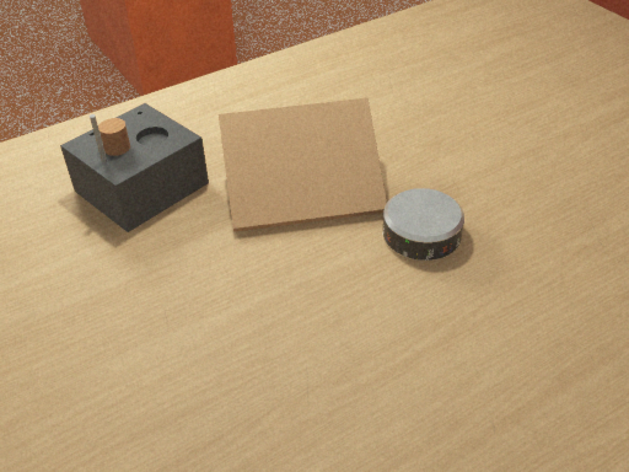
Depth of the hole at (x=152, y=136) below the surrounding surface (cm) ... 0.9
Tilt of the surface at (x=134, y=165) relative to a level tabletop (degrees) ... 0
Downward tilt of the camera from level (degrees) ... 43
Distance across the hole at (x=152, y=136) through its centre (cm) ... 3.6
